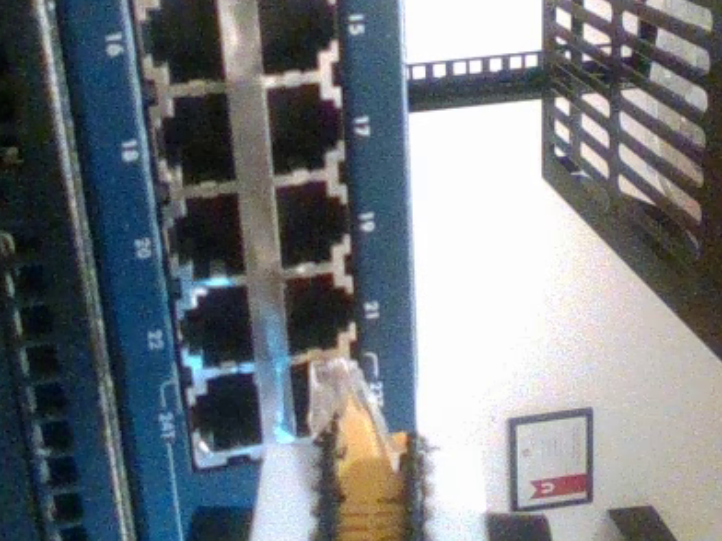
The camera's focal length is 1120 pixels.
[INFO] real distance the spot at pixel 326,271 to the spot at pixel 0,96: 5 cm
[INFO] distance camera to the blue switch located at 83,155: 15 cm
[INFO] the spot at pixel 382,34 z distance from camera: 15 cm
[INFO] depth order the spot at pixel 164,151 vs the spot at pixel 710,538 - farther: the spot at pixel 710,538
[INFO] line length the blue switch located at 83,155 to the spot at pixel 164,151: 1 cm
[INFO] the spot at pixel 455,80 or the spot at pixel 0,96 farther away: the spot at pixel 455,80
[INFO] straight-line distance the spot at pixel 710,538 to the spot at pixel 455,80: 336 cm
